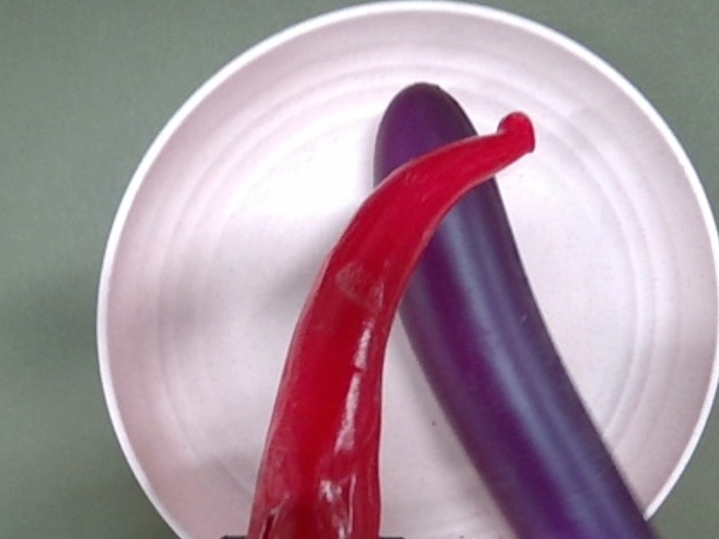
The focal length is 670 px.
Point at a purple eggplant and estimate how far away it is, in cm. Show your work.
Pixel: (472, 315)
Endpoints: (504, 514), (611, 460)
Size in the image = √((611 - 504)² + (514 - 460)²) = 120 px
True size ≈ 3.4 cm
Distance = focal length · true size / size in the image = 670 · 3.4 / 120 = 19.0 cm
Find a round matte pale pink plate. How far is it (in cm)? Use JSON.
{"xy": [253, 178], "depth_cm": 21.1}
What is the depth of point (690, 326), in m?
0.217
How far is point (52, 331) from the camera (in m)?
0.217
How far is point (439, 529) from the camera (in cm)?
22.7
